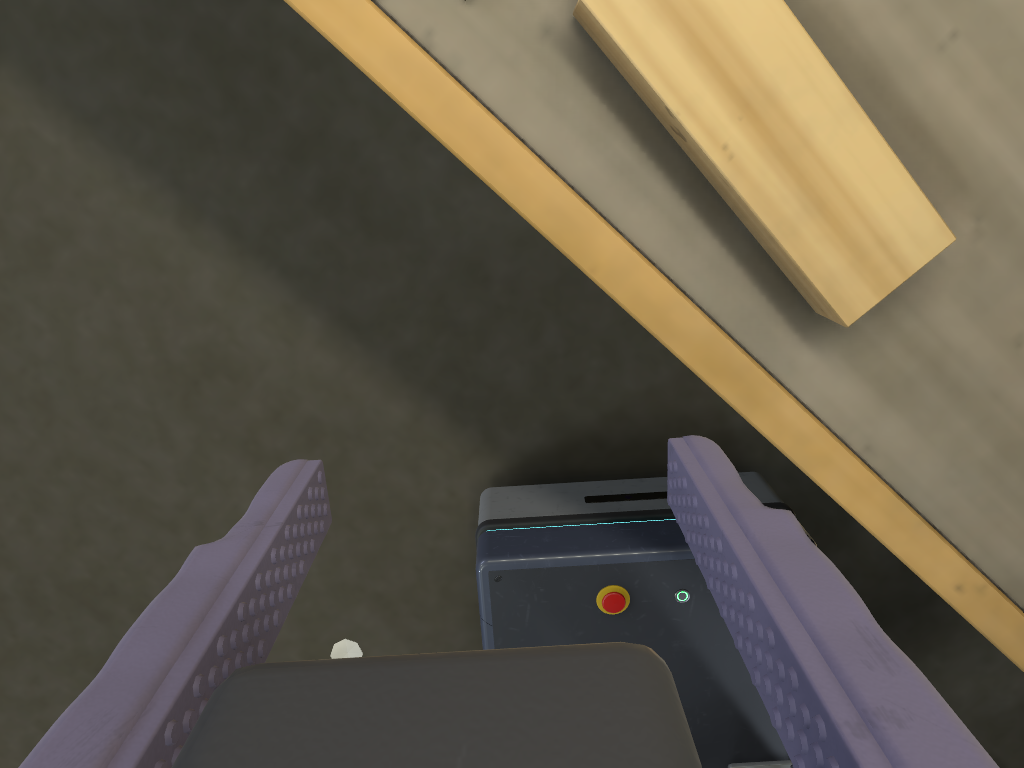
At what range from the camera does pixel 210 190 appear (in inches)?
41.95

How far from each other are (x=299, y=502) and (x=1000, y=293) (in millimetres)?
435

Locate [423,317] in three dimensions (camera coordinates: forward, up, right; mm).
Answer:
(1129, 108, -143)

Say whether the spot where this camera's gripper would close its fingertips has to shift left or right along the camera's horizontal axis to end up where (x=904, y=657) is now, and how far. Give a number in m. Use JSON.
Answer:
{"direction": "right", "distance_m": 0.054}

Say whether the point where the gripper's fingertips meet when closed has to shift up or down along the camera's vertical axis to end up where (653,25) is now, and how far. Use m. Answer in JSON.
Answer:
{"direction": "up", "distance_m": 0.194}

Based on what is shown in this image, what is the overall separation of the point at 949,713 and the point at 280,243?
112.1 cm

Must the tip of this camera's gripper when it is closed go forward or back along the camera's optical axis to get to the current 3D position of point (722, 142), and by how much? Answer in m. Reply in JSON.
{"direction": "forward", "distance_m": 0.181}

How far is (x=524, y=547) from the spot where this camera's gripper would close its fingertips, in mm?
855

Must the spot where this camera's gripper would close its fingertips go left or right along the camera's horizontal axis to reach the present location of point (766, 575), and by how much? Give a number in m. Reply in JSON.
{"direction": "right", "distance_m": 0.043}

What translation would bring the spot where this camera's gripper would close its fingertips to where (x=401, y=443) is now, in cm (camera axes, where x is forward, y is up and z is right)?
(102.9, -7.9, -18.6)

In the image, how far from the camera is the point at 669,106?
34.3 centimetres

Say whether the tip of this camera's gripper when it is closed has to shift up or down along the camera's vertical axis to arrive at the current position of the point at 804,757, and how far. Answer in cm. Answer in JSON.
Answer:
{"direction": "down", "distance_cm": 2.6}

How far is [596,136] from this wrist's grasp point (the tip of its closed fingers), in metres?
0.275

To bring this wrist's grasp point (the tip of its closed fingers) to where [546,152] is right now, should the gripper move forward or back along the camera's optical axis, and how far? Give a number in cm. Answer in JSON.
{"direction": "forward", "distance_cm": 22.0}

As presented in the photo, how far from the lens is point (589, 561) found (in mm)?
973

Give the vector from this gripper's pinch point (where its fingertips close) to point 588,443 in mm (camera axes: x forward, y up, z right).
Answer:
(1032, -79, 135)

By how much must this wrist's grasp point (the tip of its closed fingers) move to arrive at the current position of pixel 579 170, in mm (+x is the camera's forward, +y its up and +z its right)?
(223, 142, 41)

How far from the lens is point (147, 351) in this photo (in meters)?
1.142

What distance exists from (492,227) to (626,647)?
3.515 feet

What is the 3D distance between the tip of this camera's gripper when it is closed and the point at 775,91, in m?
0.275
